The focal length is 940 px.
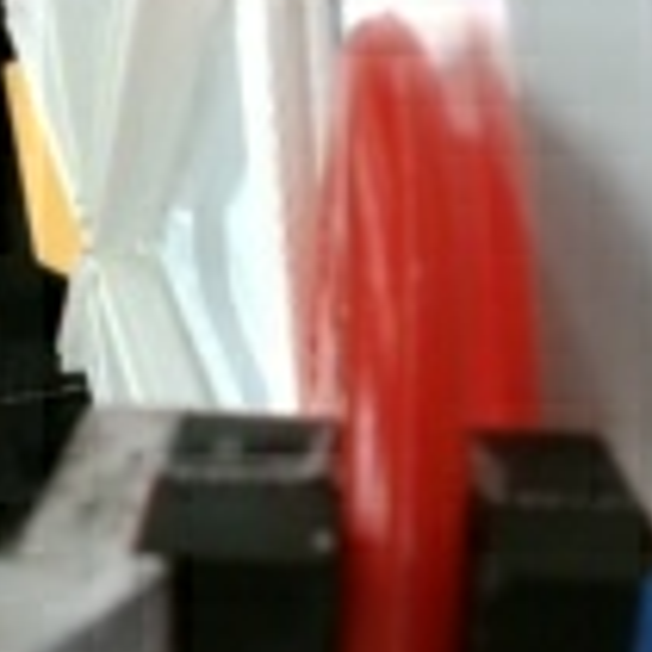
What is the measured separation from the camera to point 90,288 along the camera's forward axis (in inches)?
7.03

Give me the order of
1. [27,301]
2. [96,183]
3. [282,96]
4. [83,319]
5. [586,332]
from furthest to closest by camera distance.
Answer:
1. [27,301]
2. [83,319]
3. [96,183]
4. [282,96]
5. [586,332]

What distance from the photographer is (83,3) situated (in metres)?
0.17

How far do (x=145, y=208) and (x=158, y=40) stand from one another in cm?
4.9

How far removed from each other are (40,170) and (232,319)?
0.521 feet

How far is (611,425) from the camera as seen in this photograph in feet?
0.20

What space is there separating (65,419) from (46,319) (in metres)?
0.07

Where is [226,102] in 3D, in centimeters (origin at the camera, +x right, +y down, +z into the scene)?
(-1.3, -3.0, 12.8)

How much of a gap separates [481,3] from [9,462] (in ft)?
2.09

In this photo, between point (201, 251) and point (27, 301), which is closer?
point (201, 251)

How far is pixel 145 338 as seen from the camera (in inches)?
6.22

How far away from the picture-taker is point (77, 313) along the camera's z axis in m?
0.23

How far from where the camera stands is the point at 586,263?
6.0cm

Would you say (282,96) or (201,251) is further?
(201,251)

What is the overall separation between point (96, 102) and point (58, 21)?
14 mm

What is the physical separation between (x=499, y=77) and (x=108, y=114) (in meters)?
0.08

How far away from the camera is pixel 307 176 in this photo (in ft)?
0.34

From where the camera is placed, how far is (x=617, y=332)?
0.06 metres

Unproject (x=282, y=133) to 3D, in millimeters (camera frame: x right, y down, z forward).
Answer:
(-5, -21, 102)

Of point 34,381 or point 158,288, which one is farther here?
point 34,381

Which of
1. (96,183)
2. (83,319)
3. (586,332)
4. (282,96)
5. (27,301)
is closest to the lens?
(586,332)

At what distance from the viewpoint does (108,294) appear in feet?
0.55

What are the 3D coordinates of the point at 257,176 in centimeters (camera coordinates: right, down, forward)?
(-0.8, -1.7, 10.6)
